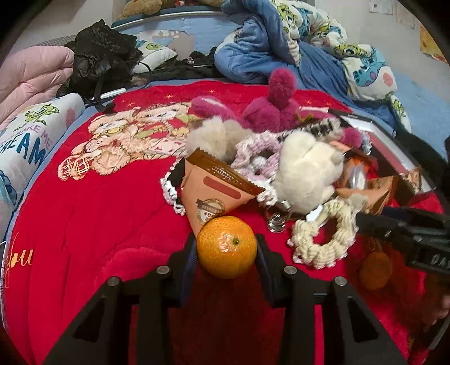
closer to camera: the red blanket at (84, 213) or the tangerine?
the tangerine

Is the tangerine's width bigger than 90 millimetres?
nope

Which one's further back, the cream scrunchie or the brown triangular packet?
the cream scrunchie

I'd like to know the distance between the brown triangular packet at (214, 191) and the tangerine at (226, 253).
36 millimetres

